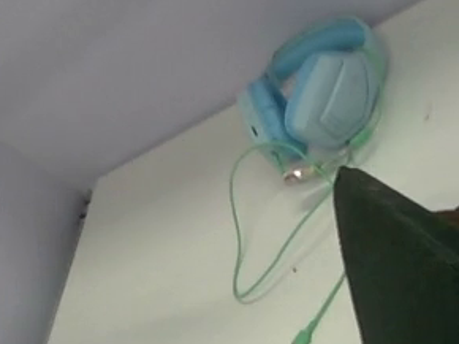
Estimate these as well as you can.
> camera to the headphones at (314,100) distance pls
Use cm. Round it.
Its depth is about 67 cm.
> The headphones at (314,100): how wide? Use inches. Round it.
My estimate is 7 in.
